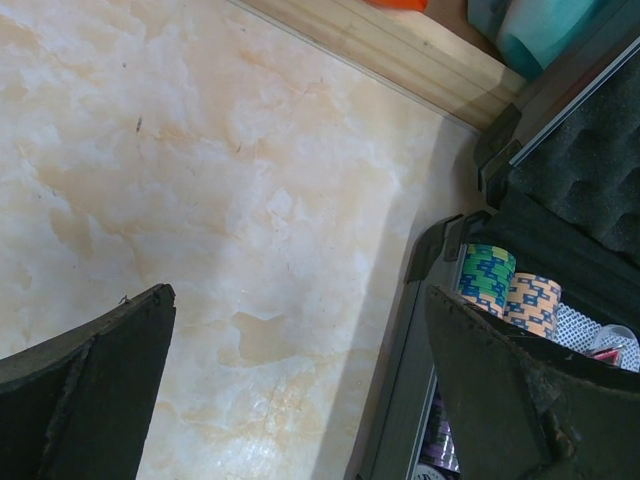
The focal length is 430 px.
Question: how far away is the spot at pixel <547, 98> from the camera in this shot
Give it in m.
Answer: Estimated at 0.240 m.

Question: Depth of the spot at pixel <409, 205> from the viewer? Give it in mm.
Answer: 303 mm or so.

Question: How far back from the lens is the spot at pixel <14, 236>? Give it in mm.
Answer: About 195 mm from the camera.

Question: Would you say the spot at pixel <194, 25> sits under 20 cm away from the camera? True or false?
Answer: false

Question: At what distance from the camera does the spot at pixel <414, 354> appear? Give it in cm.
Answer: 24.7 cm, roughly.

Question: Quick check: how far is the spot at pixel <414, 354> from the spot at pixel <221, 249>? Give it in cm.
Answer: I get 12.4 cm.

